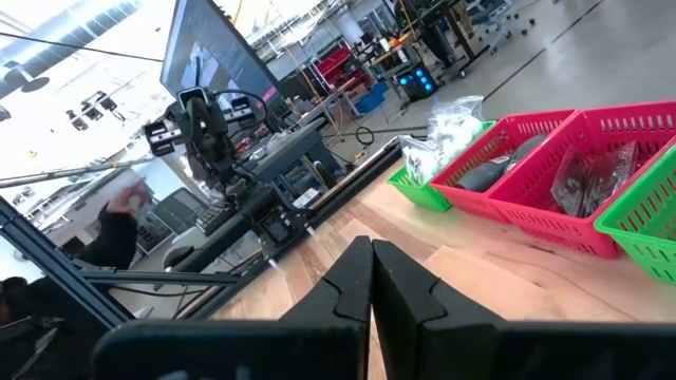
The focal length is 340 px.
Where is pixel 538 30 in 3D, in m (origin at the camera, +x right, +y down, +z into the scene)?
(1.944, -1.572, 3.298)

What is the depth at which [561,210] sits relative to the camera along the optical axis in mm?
336

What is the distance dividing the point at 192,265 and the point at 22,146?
3.424 meters

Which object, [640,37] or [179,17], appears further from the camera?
[640,37]

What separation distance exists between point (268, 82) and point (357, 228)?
27.10 inches

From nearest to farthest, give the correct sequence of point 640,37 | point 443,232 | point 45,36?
point 443,232 → point 640,37 → point 45,36

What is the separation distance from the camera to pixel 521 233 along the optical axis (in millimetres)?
352

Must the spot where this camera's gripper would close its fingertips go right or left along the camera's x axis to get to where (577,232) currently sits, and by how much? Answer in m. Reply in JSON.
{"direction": "right", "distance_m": 0.180}

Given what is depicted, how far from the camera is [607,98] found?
1760 mm

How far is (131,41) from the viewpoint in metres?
3.290

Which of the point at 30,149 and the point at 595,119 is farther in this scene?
the point at 30,149

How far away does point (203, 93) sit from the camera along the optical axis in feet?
1.988

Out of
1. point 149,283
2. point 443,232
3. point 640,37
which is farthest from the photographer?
point 640,37

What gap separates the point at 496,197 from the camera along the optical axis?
0.358 meters

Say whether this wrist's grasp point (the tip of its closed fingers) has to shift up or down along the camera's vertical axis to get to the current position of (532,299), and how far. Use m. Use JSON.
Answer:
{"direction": "down", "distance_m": 0.071}

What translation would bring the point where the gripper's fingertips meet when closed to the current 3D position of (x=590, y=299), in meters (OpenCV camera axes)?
(0.178, 0.062, 0.143)

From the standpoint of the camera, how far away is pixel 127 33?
10.720 feet

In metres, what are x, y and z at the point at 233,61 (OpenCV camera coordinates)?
(-0.350, -0.436, 1.144)

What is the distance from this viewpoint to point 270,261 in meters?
0.732

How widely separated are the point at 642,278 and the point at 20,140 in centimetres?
441.8

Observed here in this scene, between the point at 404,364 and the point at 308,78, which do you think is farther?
the point at 308,78

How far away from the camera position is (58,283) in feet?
2.048

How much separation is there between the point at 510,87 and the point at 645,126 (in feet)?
9.035

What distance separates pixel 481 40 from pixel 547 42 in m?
1.084

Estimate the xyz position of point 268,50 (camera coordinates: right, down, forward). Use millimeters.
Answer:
(-745, -1515, 3654)

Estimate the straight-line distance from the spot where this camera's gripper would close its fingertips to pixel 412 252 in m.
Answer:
0.352

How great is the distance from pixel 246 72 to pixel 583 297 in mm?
1111
